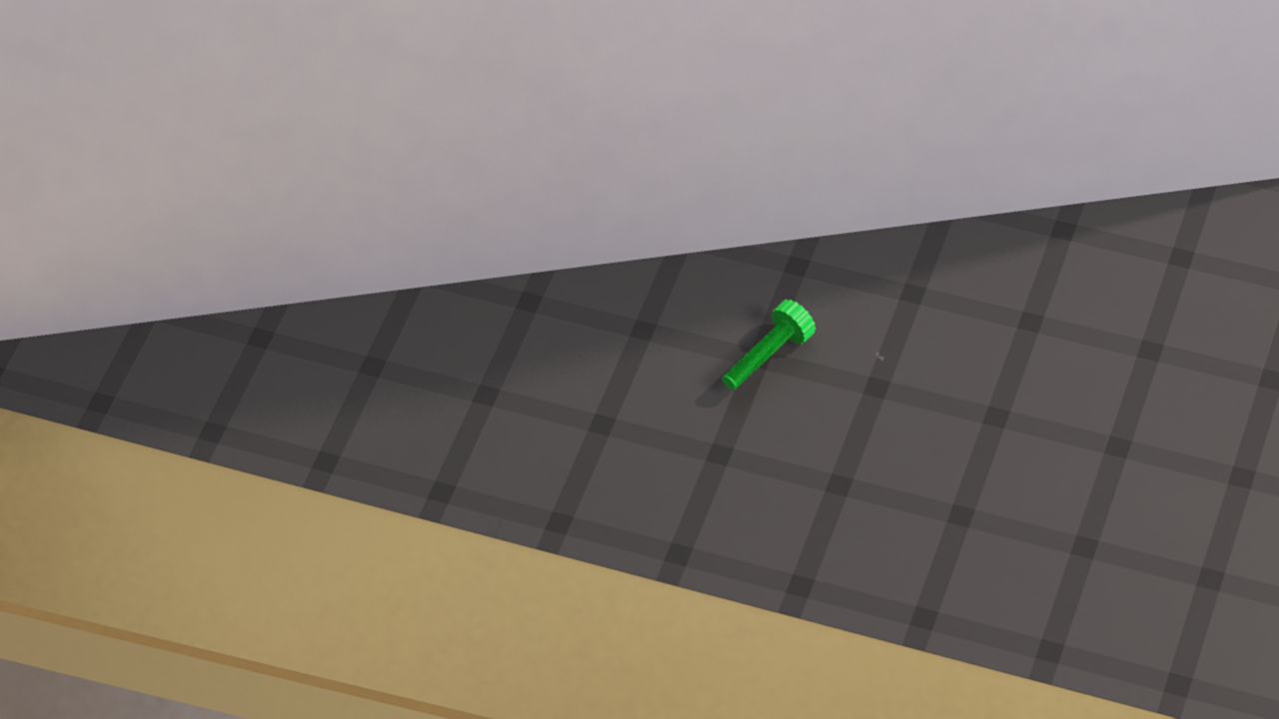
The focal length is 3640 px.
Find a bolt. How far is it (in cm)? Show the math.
Position in the image: (784, 330)
Opposite edges: (727, 386), (804, 309)
Apparent span = sqrt((804 - 727)^2 + (386 - 309)^2) = 109 px
Physical span: about 3.0 cm
Depth = focal length * physical span / apparent span = 3640 * 3.0 / 109 = 100.2 cm
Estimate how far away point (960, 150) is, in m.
0.991
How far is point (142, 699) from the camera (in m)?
1.879
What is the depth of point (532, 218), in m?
0.992
